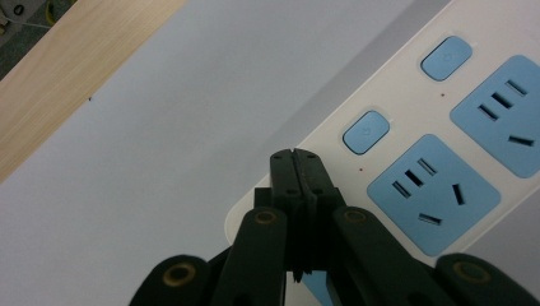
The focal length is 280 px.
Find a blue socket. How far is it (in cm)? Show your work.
Position in the image: (432, 193)
Edge pixels: (400, 227), (466, 163)
Apparent size = sqrt((466 - 400)^2 + (227 - 163)^2) = 92 px
Physical size ≈ 3.4 cm
Depth = focal length * physical size / apparent size = 280 * 3.4 / 92 = 10.3 cm
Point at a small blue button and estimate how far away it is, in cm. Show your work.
Position in the image: (366, 131)
Edge pixels: (349, 148), (382, 116)
Apparent size = sqrt((382 - 349)^2 + (148 - 116)^2) = 46 px
Physical size ≈ 1.8 cm
Depth = focal length * physical size / apparent size = 280 * 1.8 / 46 = 11.0 cm
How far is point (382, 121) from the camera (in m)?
0.110
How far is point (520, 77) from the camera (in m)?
0.101
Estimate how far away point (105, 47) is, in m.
0.217
